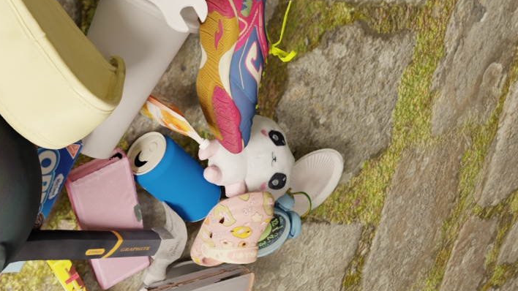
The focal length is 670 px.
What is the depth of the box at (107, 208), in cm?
95.4
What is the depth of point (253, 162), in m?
0.96
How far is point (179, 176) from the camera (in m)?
0.94
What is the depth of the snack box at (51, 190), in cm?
83.2
